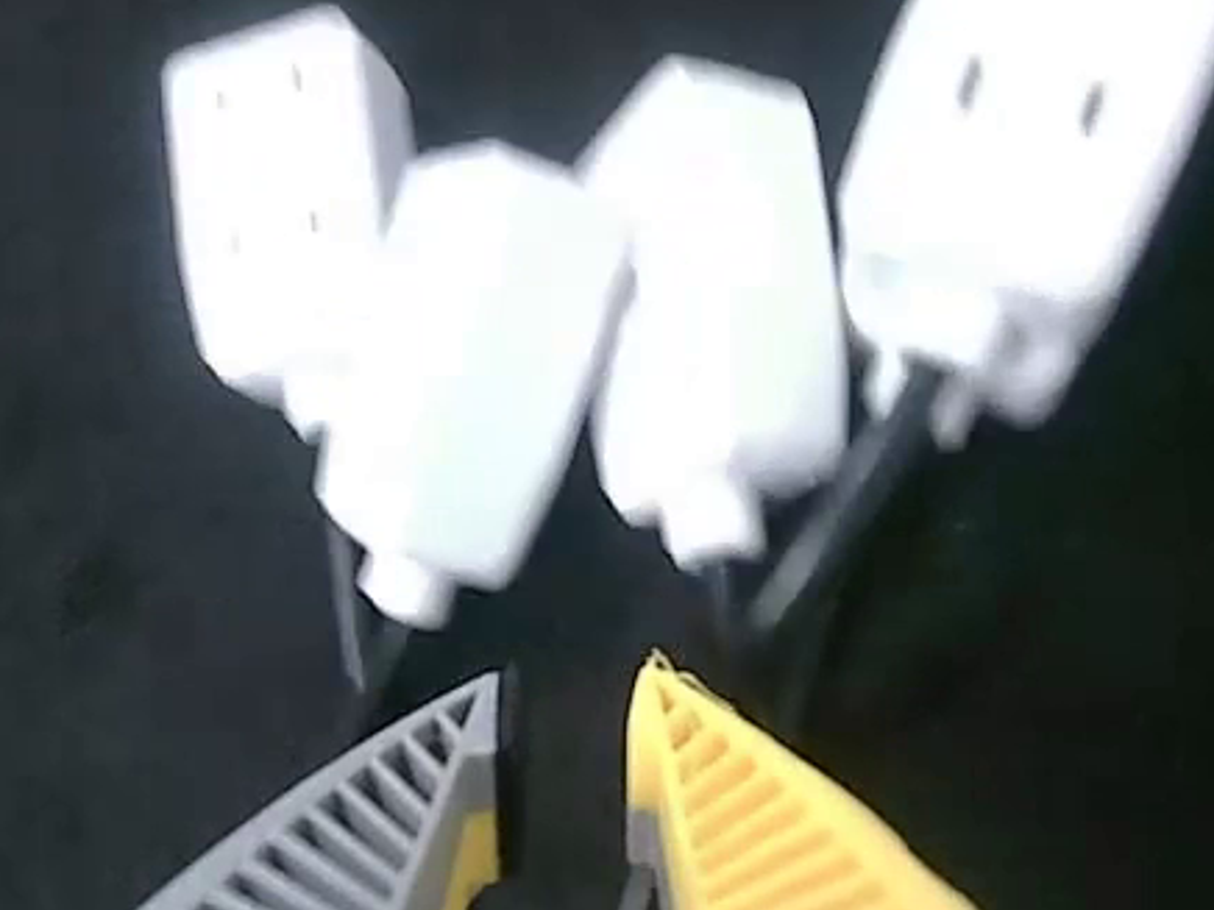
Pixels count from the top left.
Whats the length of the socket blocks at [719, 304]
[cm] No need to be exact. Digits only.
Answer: 6
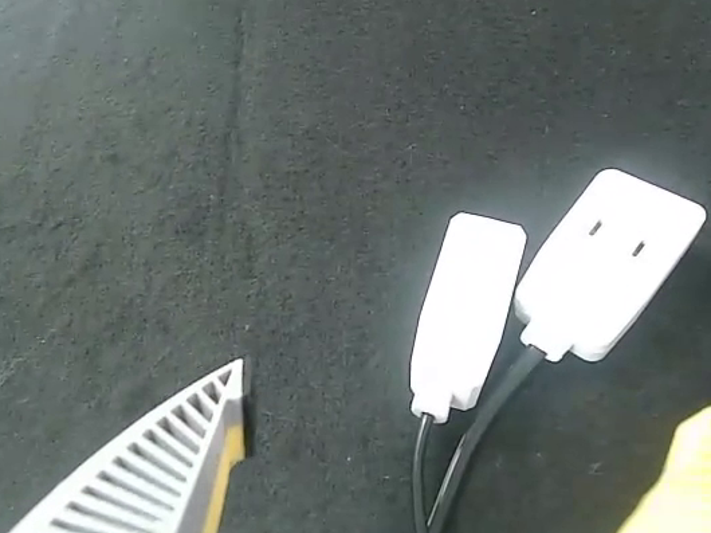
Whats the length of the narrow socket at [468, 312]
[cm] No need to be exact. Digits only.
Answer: 6
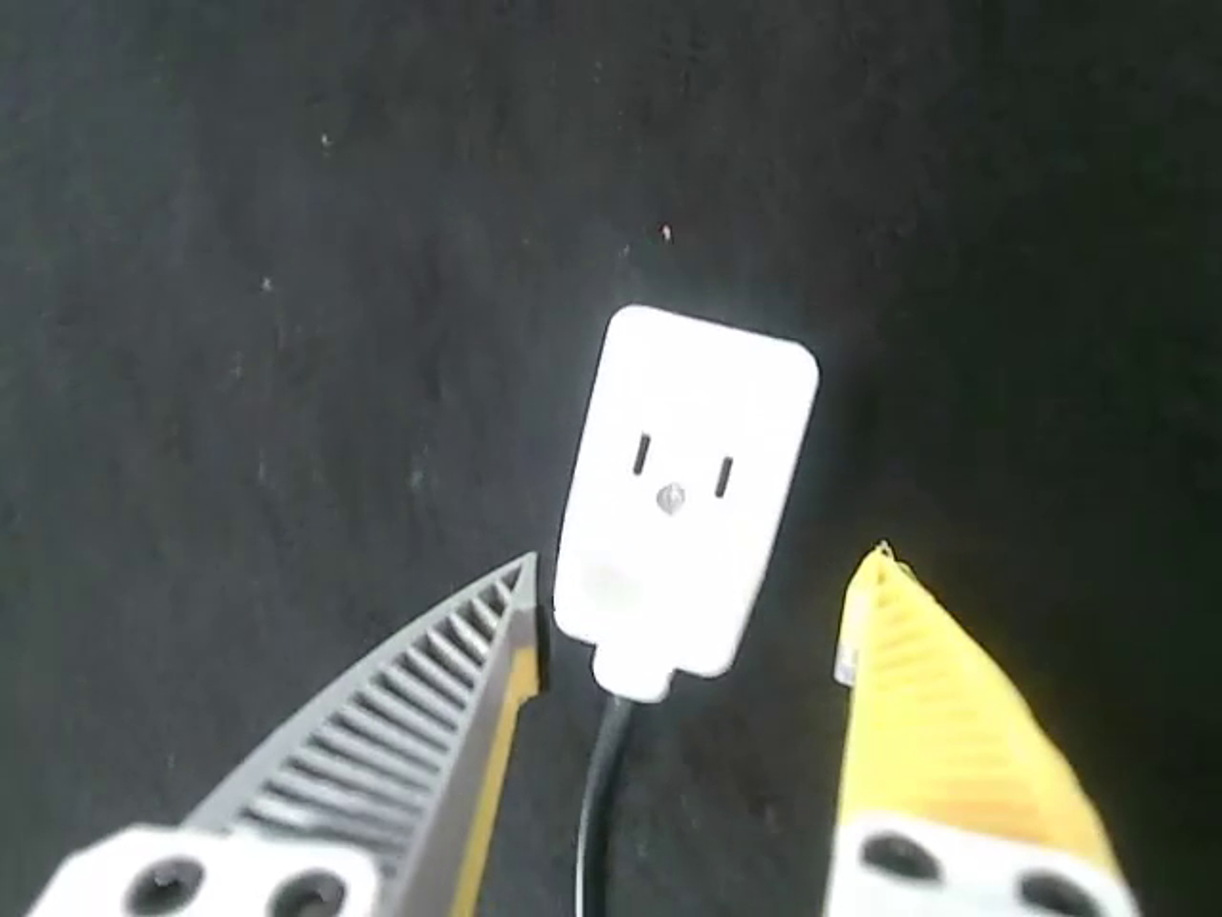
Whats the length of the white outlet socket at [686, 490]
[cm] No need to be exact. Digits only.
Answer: 6
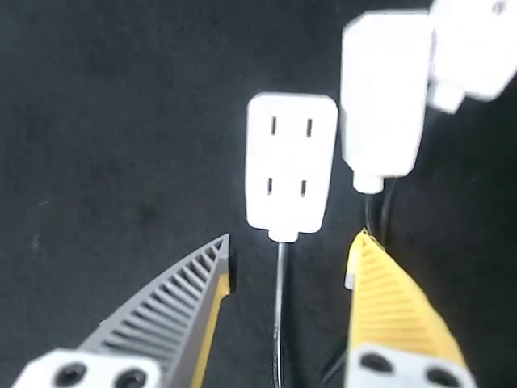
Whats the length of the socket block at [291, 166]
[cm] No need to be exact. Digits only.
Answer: 5
